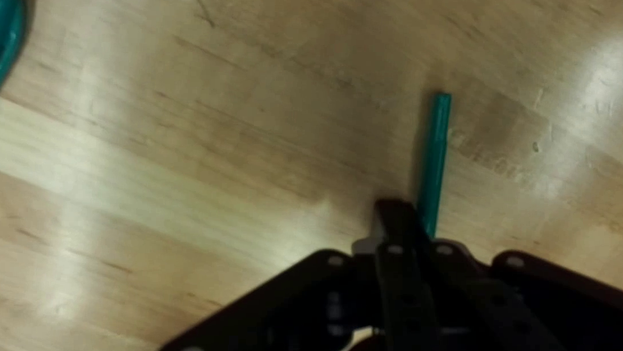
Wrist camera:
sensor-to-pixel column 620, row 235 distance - 0.179 metres
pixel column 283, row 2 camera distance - 0.140 metres
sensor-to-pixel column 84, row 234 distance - 0.163 metres
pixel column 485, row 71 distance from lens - 0.151 metres
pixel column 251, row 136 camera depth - 0.154 metres
